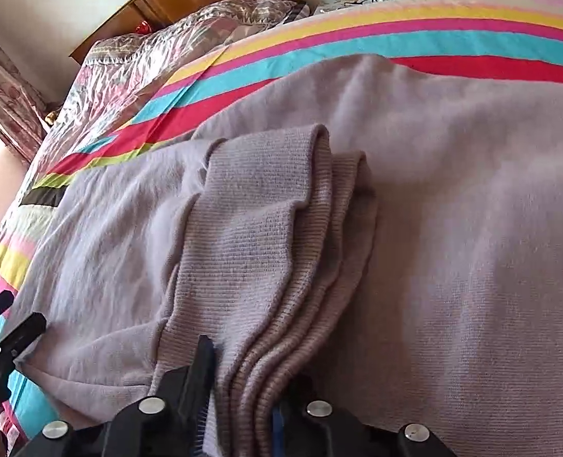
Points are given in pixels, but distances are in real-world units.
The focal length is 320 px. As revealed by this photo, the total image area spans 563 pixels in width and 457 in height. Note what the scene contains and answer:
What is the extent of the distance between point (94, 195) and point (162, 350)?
183mm

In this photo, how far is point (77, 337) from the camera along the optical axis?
163 mm

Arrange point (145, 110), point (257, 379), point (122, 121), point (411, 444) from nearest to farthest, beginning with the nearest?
1. point (411, 444)
2. point (257, 379)
3. point (145, 110)
4. point (122, 121)

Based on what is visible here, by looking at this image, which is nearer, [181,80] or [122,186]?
[122,186]

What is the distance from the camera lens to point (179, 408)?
0.247 ft

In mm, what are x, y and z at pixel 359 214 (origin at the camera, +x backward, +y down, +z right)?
(-137, -6, 34)

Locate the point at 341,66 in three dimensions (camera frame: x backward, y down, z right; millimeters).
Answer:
(-202, -116, 45)

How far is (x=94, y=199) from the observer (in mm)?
238

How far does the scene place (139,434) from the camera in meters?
0.058

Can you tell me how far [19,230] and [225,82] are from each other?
40.2 centimetres

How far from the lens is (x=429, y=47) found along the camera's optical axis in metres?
0.231

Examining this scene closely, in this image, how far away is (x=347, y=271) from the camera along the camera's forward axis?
12.4cm

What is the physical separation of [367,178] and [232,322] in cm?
8.7

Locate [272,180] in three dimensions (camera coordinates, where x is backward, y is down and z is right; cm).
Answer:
(-13.9, -2.1, -0.4)

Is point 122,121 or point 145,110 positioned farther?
point 122,121

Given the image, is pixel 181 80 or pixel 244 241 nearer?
pixel 244 241

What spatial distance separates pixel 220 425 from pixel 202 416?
0.046ft

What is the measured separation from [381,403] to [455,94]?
0.175 metres

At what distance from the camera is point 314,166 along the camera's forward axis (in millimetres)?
133

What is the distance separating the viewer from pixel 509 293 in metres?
0.088

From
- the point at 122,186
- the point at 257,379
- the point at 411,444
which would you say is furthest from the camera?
the point at 122,186

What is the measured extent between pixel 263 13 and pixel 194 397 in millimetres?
1439

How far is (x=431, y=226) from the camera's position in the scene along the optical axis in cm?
11.9
